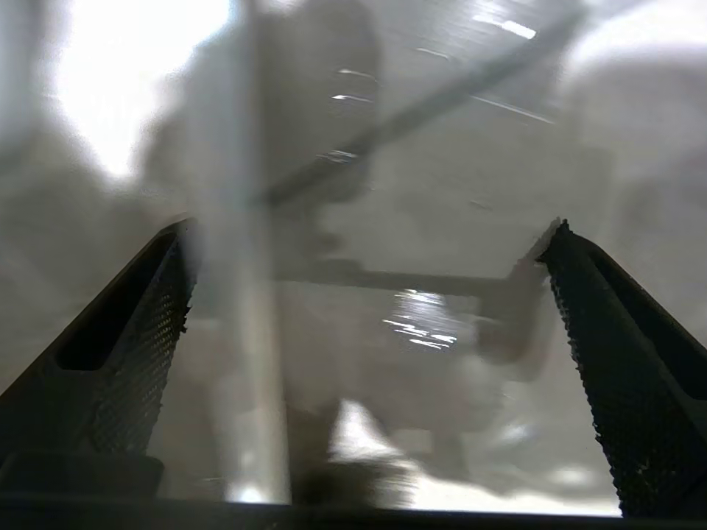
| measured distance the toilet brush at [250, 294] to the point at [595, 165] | 0.093 m |
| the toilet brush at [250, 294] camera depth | 0.133 m |
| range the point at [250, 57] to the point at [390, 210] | 0.050 m |
